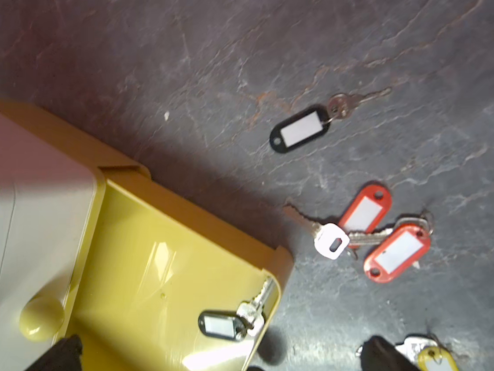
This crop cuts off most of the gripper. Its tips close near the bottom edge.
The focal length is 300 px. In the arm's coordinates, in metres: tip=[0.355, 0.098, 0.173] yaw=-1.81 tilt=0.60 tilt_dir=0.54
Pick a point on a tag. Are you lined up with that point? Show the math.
Tag: pixel (407, 243)
Going straight down, the gripper lands at: (304, 246)
Error right in the image ≈ 0.070 m
Error up in the image ≈ 0.010 m
Image right, in the arm's axes = (cos(yaw), sin(yaw)) = (cos(-1.81), sin(-1.81)) = (-0.237, -0.972)
Image up, in the arm's axes = (-sin(yaw), cos(yaw)) = (0.972, -0.237)
Move = error right * image right + error up * image up = 0.070 * (-0.237, -0.972) + 0.010 * (0.972, -0.237) = (-0.007, -0.070) m
Goal = tip + move = (0.355, 0.098) + (-0.007, -0.070) = (0.348, 0.028) m
Distance to move = sqrt((-0.007)^2 + (-0.070)^2) = 0.070 m
Lined up (within 0.02 m)? 0.070 >= 0.02, so no
